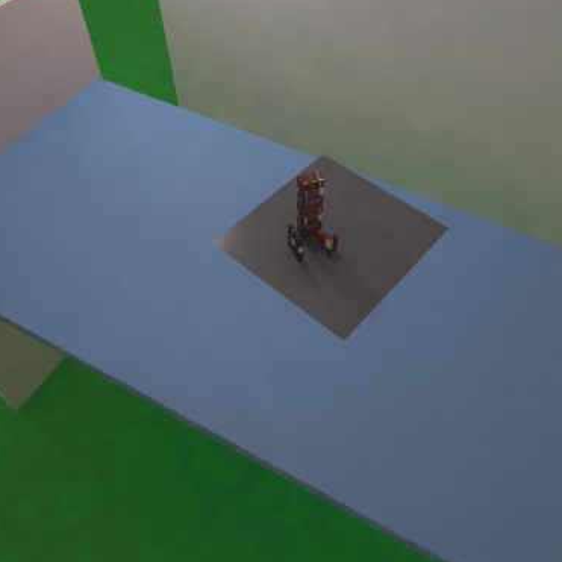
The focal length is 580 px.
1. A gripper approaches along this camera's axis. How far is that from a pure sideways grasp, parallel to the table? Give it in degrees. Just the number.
55
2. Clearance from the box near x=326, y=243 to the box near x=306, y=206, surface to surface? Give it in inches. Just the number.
1
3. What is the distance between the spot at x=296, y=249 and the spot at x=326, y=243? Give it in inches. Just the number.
2
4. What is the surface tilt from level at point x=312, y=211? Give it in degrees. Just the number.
90
